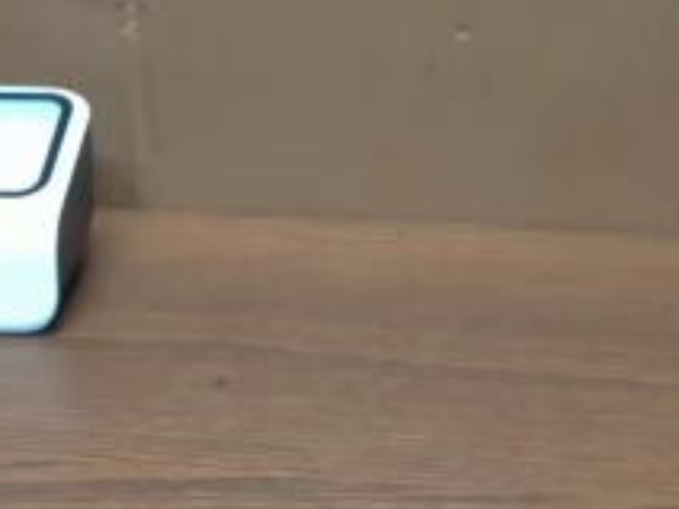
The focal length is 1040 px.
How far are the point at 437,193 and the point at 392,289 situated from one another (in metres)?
0.11

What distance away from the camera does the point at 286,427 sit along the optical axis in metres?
0.44

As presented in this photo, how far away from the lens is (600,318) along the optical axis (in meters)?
0.53

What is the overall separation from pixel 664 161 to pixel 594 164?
0.04 metres

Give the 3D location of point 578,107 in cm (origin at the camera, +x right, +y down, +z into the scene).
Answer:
(13.9, -8.6, 61.2)

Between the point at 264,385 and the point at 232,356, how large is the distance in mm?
30

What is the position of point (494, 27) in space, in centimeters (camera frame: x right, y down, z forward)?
(8.8, -13.0, 59.6)

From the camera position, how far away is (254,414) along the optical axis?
0.45 meters

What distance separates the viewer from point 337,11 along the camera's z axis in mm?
599

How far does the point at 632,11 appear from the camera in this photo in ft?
1.92

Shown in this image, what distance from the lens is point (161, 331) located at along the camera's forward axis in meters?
0.51

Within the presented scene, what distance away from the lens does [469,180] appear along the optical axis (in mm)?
637

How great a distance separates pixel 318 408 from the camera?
1.487 ft

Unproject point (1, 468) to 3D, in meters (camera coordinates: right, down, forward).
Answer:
(-0.135, 0.085, 0.409)

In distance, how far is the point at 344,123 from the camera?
2.058 feet

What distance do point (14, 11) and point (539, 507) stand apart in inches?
16.59

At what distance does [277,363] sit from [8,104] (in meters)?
0.21
